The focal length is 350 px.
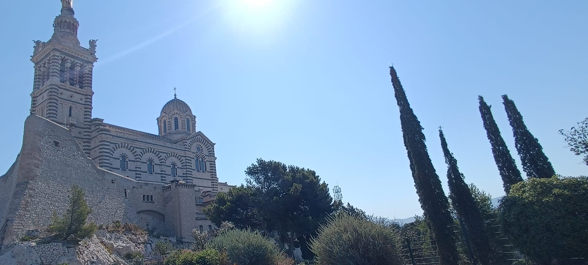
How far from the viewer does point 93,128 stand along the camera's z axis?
108 feet

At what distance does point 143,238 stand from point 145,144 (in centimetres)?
1377

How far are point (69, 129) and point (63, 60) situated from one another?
25.3 feet

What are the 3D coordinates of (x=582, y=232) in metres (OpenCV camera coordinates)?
(6.09, 2.13, 8.07)

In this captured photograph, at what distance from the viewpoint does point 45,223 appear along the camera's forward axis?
19716 mm

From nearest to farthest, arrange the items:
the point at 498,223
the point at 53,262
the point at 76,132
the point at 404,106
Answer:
the point at 498,223, the point at 404,106, the point at 53,262, the point at 76,132

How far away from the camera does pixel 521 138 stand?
1710cm

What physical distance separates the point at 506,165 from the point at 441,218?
5.72 m

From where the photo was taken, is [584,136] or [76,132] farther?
[76,132]

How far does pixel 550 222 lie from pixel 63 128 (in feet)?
86.2

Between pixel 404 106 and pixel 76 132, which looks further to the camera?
pixel 76 132

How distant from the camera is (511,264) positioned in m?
10.6

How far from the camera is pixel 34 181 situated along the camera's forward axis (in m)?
20.0

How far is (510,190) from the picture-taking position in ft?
33.0

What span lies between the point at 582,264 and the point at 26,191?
24.4 m

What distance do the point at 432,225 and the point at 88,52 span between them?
3847cm

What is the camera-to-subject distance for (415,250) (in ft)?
41.6

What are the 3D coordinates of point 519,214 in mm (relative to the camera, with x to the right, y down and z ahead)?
(5448, 2000, 9104)

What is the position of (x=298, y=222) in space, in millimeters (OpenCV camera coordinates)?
(241, 6460, 25464)

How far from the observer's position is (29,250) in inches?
649

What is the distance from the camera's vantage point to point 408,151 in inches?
542

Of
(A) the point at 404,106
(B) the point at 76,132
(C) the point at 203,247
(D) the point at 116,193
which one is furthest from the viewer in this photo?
(B) the point at 76,132

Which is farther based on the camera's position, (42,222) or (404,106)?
(42,222)
